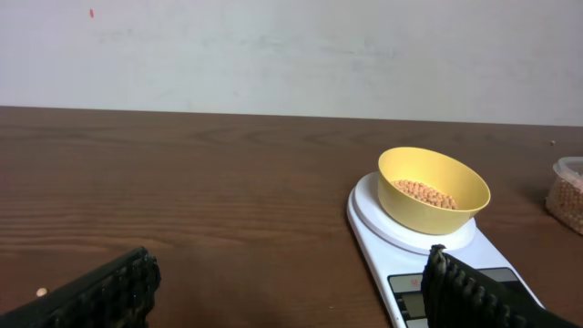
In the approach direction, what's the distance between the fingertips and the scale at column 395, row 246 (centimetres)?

Approx. 17.3 centimetres.

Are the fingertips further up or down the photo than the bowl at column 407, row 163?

Down.

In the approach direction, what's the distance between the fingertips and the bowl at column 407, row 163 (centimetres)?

Approx. 27.4 centimetres.

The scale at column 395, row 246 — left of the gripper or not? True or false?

False.

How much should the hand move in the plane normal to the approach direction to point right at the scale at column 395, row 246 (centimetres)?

Right: 10.9 centimetres / down: 14.4 centimetres.

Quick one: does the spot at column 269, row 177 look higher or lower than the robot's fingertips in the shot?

Higher.

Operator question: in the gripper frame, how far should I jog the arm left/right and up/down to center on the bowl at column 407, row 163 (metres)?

Right: 0.148 metres / down: 0.095 metres.

